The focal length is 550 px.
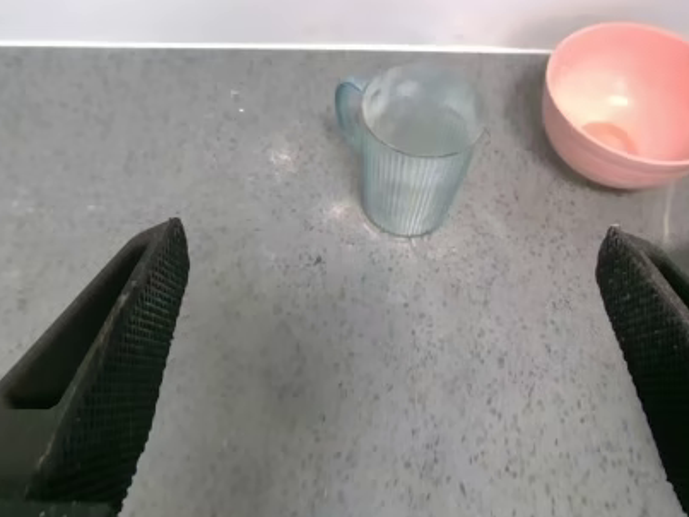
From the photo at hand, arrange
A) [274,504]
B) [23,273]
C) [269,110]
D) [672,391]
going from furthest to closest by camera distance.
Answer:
[269,110] → [23,273] → [274,504] → [672,391]

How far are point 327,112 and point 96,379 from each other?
1.478 feet

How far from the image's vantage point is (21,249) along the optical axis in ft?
1.40

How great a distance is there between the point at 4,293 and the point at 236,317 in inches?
6.94

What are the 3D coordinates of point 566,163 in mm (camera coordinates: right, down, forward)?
(191, -82, 475)

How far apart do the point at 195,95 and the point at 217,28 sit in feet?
0.24

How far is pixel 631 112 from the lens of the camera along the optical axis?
47.3cm

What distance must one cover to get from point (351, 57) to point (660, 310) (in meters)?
0.49

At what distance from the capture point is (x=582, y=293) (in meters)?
0.41

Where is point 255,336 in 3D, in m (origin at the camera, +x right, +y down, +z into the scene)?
(-0.064, 0.056, 0.395)

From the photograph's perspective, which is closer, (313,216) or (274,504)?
(274,504)

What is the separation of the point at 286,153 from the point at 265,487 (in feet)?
0.89

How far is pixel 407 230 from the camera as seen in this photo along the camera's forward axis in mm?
423

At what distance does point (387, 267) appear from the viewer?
424mm

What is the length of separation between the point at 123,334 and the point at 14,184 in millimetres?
446

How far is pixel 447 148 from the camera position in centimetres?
36.8

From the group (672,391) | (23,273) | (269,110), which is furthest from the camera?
(269,110)

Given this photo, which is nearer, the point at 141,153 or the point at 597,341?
the point at 597,341

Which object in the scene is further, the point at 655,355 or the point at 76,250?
the point at 76,250

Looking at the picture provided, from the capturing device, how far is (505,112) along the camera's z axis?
0.51 metres

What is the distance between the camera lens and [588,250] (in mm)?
434

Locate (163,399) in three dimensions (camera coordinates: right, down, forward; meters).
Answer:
(-0.122, 0.095, 0.371)

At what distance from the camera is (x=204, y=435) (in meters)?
0.36
